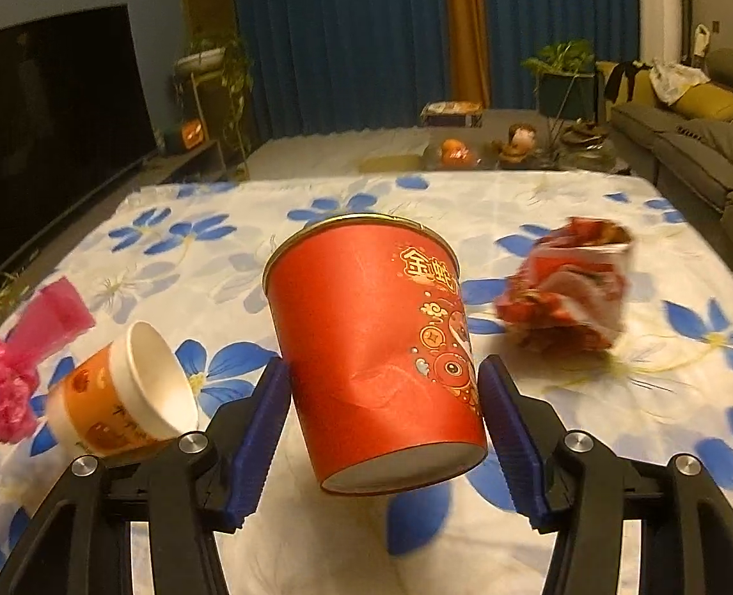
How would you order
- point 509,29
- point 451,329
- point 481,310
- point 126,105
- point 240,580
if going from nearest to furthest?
point 451,329 → point 240,580 → point 481,310 → point 126,105 → point 509,29

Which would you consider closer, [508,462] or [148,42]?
[508,462]

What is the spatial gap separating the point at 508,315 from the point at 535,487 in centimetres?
15.8

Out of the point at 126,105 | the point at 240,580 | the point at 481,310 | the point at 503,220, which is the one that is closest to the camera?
the point at 240,580

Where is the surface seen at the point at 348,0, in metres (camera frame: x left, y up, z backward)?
(0.159, 2.203, -2.337)

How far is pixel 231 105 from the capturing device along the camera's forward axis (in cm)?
193.5

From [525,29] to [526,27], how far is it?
0.020m

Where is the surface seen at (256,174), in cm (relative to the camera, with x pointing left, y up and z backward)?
(73.7, 80.6, -247.3)

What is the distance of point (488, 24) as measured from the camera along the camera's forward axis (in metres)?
2.298

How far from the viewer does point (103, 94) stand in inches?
50.75

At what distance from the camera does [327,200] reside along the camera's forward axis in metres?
0.435

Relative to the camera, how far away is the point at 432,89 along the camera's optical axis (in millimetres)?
2691

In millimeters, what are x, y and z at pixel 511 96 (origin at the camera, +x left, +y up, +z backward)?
(-1110, 1542, -2614)

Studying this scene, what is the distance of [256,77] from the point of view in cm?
280.1

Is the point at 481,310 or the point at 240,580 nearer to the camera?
the point at 240,580

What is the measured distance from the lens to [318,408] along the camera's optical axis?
10.2cm

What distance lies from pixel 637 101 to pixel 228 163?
8.304ft

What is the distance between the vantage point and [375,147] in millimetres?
2579

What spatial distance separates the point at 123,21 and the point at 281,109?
5.891 feet

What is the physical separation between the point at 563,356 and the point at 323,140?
9.913 ft

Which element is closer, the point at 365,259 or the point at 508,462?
the point at 508,462

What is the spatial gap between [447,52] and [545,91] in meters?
1.911

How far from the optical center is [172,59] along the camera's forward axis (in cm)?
181.8
